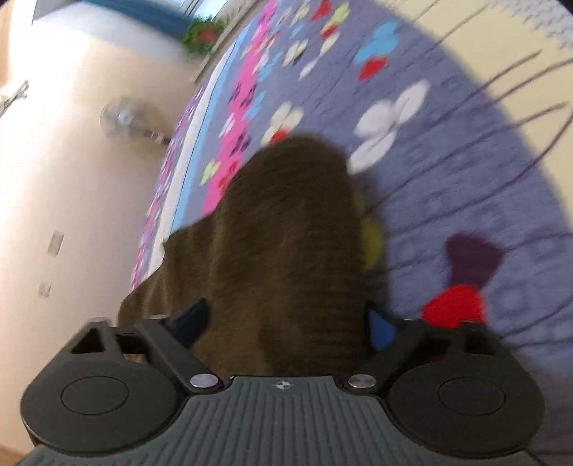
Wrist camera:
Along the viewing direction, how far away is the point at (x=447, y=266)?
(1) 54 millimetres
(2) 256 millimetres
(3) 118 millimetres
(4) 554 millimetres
3
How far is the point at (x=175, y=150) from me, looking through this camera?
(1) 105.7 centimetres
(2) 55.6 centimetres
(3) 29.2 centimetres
1
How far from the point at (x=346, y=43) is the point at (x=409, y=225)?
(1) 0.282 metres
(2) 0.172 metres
1
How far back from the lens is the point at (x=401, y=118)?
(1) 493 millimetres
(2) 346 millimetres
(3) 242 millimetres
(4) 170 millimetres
4
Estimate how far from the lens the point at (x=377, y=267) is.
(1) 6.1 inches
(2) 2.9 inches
1
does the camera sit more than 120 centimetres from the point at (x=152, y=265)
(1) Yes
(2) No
2
